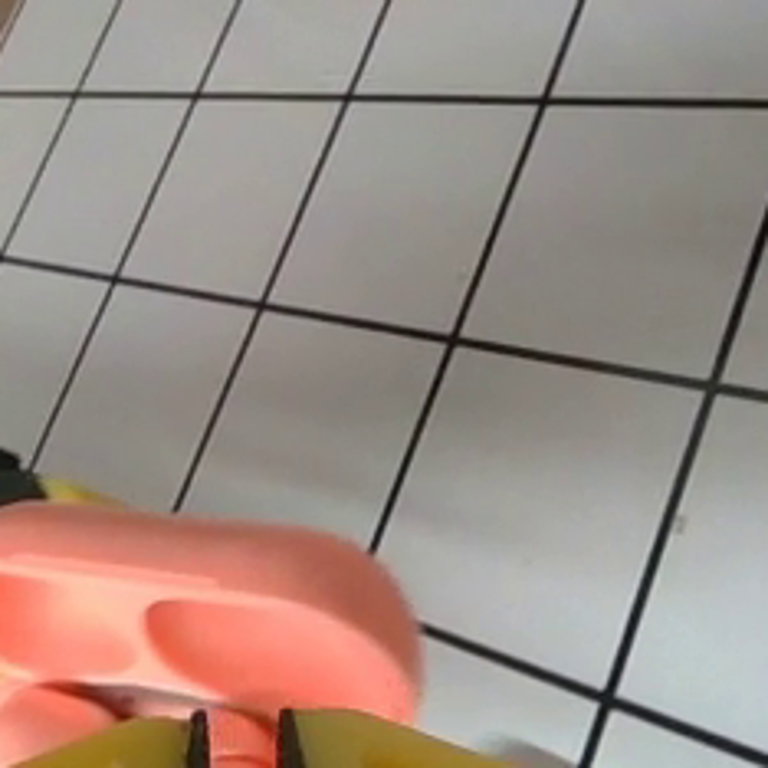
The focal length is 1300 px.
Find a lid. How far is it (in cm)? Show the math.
Pixel: (67, 592)
Edges: (162, 689), (181, 516)
Span in pixels = sqrt((181 - 162)^2 + (689 - 516)^2) = 174 px
Actual span ≈ 1.9 cm
Distance from the camera = focal length * actual span / span in pixels = 1300 * 1.9 / 174 = 14.2 cm
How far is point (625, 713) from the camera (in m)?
0.37
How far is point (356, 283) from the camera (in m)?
0.52
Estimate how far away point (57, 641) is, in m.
0.14
